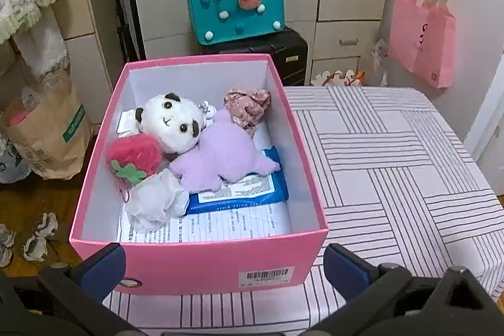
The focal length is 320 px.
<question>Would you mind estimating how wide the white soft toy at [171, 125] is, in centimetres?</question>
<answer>7.4 cm.</answer>
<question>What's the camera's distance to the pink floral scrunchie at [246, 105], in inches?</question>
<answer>15.6 in.</answer>
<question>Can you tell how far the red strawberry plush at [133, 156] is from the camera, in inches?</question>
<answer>12.9 in.</answer>
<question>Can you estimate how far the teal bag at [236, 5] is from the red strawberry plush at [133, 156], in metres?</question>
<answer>0.744 m.</answer>
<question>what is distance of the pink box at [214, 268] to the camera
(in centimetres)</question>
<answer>25.4 cm.</answer>
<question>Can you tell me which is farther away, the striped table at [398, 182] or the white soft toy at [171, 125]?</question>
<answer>The striped table.</answer>
